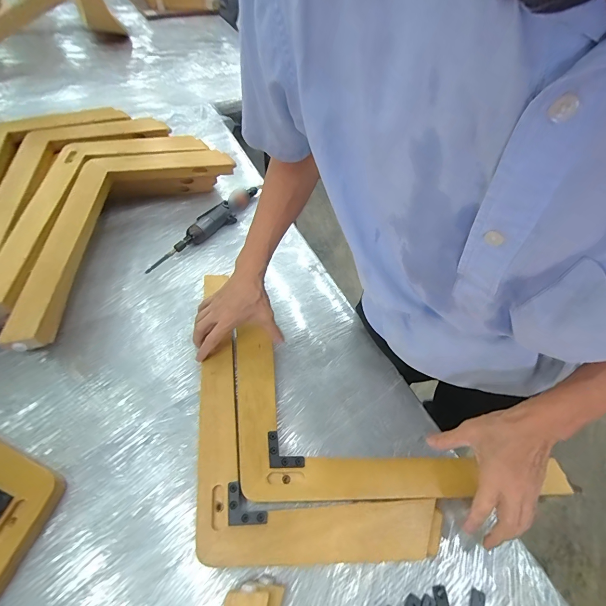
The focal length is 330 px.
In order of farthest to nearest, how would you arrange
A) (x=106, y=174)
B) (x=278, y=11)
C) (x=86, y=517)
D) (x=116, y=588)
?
1. (x=106, y=174)
2. (x=86, y=517)
3. (x=116, y=588)
4. (x=278, y=11)

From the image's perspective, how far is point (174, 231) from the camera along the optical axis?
2.431ft

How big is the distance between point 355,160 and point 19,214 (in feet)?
2.066

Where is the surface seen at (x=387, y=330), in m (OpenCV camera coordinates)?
(0.127, 0.041, 0.495)

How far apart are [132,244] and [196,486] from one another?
51.1 centimetres

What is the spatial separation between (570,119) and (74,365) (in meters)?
0.664

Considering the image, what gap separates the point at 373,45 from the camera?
194 millimetres

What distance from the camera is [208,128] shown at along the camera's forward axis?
98.8cm

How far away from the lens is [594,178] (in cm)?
16.3

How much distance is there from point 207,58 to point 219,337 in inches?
56.27

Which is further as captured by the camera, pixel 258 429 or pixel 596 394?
pixel 258 429

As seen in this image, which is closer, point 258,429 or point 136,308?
point 258,429

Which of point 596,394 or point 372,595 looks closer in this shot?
point 596,394

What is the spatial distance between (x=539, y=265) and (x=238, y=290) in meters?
0.382

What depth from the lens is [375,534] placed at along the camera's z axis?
407 millimetres

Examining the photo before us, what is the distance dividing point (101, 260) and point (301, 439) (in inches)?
21.32

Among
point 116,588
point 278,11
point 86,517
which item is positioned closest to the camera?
point 278,11

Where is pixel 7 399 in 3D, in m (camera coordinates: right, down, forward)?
(-0.461, 0.151, 0.511)

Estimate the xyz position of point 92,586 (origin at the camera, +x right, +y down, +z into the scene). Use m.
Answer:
(-0.250, 0.337, 0.390)

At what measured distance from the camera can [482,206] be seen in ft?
0.663

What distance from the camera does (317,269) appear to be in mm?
703

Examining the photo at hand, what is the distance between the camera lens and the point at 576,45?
0.136 metres

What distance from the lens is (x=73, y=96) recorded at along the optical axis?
117.4 cm
